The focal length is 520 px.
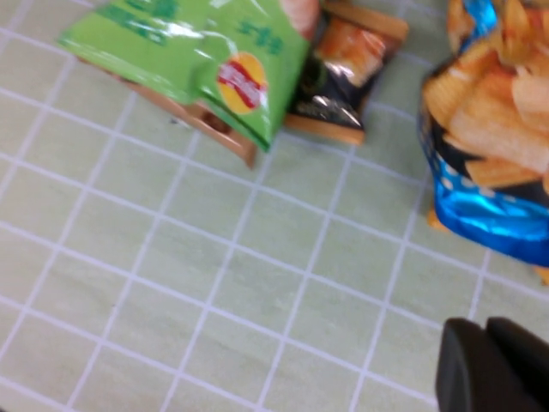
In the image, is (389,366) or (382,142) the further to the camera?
(382,142)

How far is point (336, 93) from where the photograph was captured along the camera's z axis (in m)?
0.326

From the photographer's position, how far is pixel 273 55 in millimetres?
283

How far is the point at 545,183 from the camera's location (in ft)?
0.813

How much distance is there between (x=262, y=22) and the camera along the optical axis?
280mm

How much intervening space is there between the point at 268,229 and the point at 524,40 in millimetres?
179

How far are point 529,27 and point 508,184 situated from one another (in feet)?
0.360

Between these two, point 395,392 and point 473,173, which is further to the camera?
point 395,392

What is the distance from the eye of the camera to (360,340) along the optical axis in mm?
302

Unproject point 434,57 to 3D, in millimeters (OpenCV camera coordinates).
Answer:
(108, -108, 352)

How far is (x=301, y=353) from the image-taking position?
0.301 meters

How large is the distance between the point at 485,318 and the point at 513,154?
104 millimetres

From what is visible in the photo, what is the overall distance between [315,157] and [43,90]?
18.3 centimetres

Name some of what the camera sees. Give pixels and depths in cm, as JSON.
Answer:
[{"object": "green checked cloth", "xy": [215, 284], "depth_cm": 31.0}, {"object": "blue chip bag", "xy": [485, 138], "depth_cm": 26.1}]

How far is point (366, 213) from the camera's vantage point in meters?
0.324

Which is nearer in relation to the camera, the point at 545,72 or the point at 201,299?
the point at 545,72

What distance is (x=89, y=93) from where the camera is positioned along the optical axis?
0.343 metres

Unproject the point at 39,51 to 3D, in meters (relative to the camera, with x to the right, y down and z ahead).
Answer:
(-0.156, -0.110, 0.350)
